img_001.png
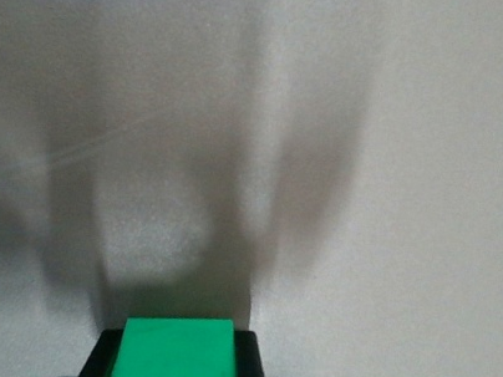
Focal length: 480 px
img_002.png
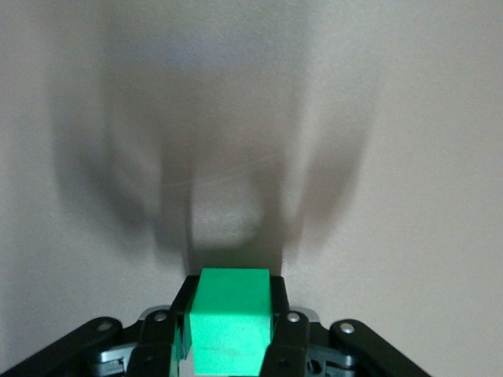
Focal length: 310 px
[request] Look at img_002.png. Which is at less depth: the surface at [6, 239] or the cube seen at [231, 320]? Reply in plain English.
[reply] The cube seen at [231, 320] is closer to the camera.
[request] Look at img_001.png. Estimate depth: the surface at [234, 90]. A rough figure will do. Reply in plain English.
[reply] Roughly 0.14 m.
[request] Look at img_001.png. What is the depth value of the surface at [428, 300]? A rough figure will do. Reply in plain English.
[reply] That's 0.17 m.
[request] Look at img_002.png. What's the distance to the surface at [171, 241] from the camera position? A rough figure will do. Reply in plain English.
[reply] It's about 0.16 m away.
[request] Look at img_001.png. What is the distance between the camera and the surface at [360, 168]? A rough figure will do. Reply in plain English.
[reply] Somewhere near 0.15 m.
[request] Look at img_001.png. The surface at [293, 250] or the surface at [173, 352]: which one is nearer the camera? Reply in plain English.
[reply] The nearer one is the surface at [173, 352].
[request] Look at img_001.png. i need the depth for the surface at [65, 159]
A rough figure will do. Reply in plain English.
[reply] Approximately 0.14 m.
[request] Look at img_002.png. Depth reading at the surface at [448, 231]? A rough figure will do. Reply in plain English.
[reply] The surface at [448, 231] sits about 0.16 m away.
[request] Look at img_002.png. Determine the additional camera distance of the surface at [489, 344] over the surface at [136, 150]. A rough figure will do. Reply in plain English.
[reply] Roughly 0.04 m.
